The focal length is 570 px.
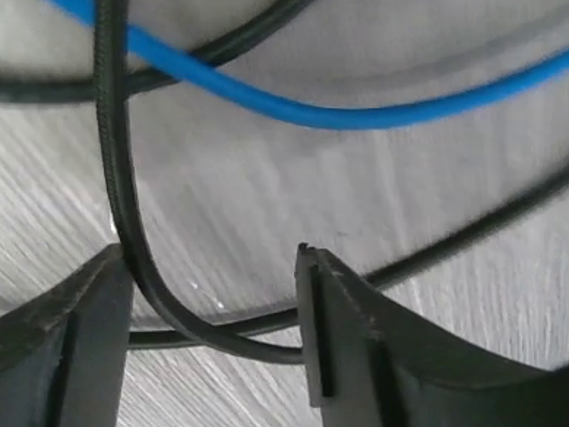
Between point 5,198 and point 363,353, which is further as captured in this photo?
point 5,198

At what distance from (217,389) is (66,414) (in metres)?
0.18

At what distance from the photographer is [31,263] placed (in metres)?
0.18

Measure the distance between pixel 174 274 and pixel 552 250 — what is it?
157 millimetres

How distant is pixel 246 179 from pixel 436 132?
0.06 meters

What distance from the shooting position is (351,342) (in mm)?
92

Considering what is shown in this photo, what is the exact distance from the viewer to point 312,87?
163 mm

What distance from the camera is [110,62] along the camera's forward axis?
12.4 cm

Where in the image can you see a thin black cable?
[117, 132]

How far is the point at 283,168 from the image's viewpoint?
0.592ft

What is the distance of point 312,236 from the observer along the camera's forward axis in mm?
205

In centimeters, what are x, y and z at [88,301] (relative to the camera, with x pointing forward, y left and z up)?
(9.9, 3.5, -1.6)

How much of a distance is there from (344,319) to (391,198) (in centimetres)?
11.0

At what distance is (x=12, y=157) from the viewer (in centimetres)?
15.2

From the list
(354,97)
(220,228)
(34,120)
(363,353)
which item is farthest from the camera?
(220,228)

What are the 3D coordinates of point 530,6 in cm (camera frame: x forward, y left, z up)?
(16.4, -6.8, 5.8)

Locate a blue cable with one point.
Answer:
(242, 95)

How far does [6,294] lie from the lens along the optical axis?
0.19 metres

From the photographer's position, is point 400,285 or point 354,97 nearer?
point 354,97
